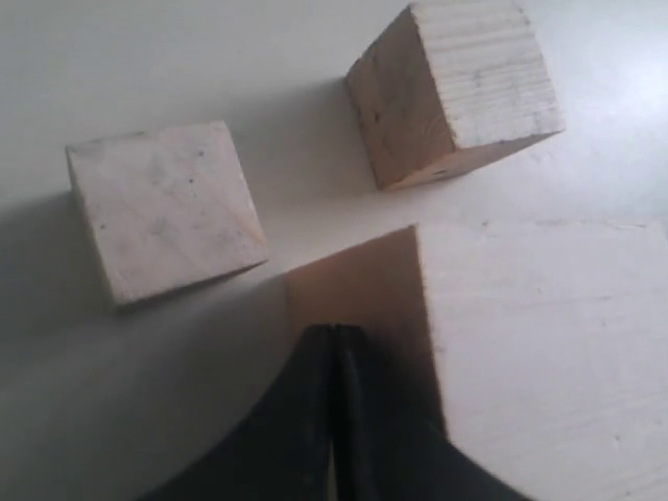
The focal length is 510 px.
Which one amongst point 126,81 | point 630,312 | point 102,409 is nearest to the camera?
point 630,312

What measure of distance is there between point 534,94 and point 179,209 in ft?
0.40

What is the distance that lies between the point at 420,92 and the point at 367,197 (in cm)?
4.8

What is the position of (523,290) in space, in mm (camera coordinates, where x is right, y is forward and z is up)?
(38, 101, -12)

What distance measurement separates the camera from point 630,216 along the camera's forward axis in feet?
0.84

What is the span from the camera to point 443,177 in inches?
8.22

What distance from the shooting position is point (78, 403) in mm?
142

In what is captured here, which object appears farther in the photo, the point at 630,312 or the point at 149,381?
the point at 149,381

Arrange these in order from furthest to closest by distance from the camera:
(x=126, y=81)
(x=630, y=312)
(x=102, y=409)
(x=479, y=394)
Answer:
(x=126, y=81) > (x=102, y=409) > (x=630, y=312) > (x=479, y=394)

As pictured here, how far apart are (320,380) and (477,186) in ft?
0.50

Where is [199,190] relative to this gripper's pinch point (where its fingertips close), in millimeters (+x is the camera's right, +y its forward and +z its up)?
(-34, 4, 41)

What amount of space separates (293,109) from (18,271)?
103 millimetres

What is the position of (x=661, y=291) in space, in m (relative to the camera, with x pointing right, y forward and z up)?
(0.075, 0.119, -0.015)

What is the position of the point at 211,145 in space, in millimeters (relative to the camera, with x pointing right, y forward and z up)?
(-30, 128, 20)

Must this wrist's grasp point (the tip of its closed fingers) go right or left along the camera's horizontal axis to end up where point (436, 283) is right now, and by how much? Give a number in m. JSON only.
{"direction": "right", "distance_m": 0.017}

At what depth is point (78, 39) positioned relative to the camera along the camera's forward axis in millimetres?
165

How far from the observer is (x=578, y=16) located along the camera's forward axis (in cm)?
27.5

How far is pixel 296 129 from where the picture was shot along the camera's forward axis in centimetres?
18.9

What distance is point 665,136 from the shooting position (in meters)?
0.28

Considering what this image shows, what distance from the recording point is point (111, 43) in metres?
0.17

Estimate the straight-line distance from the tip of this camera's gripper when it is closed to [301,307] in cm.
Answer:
4.2

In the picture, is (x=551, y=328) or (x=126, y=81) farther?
(x=126, y=81)

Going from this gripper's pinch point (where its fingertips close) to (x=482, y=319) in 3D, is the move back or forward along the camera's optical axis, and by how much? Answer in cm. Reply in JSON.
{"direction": "back", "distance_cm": 2.4}

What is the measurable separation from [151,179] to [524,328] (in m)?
0.09

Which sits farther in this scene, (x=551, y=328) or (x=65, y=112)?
(x=65, y=112)

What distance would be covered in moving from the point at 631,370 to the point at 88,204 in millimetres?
122

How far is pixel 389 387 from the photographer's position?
0.289 ft
